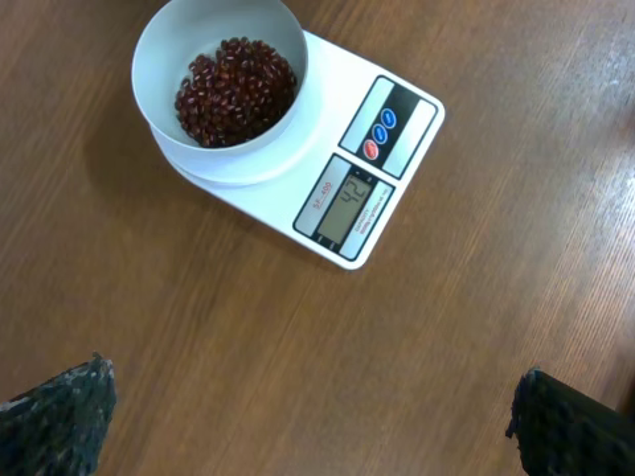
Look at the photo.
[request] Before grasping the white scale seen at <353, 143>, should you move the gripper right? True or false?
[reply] true
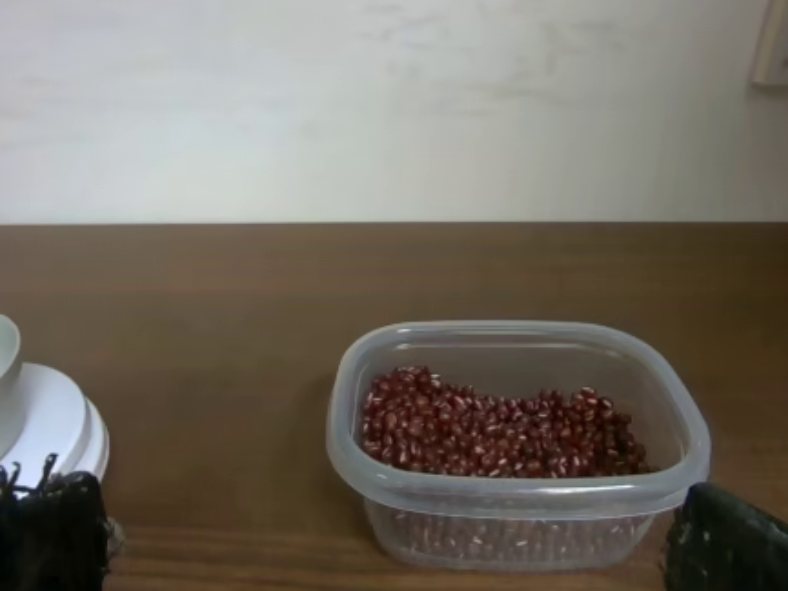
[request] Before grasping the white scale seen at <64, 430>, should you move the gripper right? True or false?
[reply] false
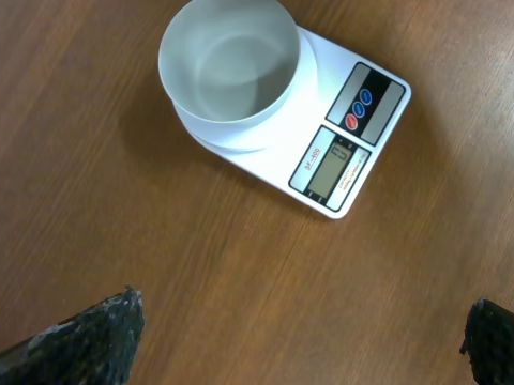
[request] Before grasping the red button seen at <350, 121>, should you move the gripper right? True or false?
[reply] true
